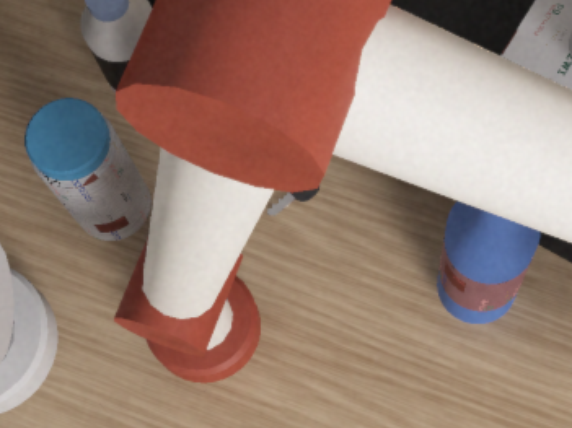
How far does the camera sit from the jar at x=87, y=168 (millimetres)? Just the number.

759

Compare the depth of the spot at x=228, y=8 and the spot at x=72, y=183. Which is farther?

spot at x=72, y=183

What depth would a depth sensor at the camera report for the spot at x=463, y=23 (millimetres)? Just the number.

926

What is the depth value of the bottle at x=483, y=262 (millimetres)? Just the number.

711

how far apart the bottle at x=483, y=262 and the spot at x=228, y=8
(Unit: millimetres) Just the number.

436

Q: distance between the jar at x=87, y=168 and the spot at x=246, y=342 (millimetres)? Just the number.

175

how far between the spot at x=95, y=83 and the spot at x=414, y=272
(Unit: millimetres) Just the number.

307

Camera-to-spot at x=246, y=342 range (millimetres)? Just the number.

824

